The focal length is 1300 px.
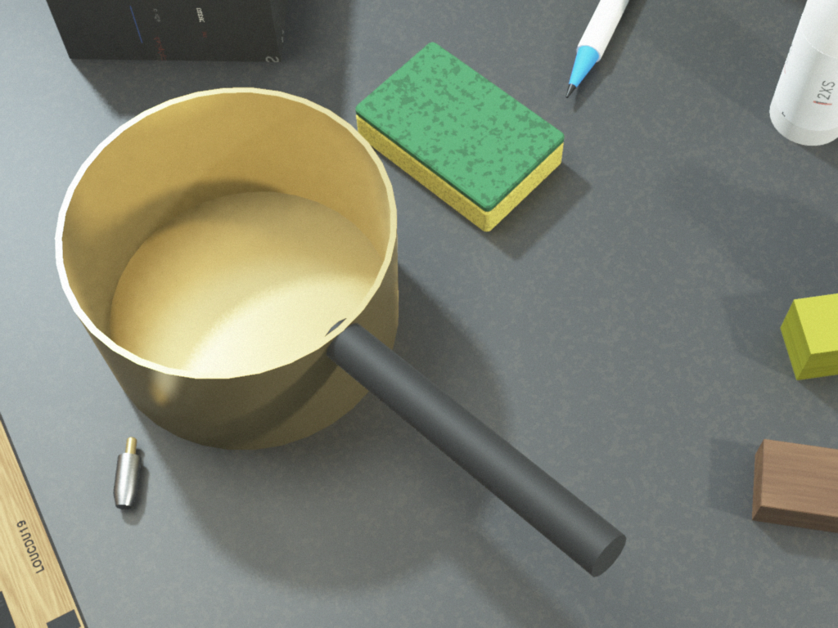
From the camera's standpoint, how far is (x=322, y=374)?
0.638 meters

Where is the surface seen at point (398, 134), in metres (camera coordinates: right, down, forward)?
(-0.012, -0.104, 0.750)

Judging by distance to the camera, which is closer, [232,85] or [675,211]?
[675,211]

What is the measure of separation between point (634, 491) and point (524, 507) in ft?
0.457

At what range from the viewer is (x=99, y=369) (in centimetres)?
71.5

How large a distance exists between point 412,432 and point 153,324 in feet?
0.519

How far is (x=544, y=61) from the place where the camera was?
808mm

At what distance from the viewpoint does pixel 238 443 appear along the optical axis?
2.238 feet

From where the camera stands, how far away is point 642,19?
822 millimetres

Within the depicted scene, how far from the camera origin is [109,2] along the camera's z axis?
76.9 cm

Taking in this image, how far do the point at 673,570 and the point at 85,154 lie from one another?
1.378 ft

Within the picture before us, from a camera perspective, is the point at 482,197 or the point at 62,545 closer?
the point at 62,545

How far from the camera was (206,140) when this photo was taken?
71.5 centimetres

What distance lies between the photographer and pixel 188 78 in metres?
0.809

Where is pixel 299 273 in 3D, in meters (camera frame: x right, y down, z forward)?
(-0.068, -0.023, 0.736)

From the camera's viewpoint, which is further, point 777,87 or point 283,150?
point 777,87

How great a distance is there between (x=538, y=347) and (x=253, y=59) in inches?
10.38
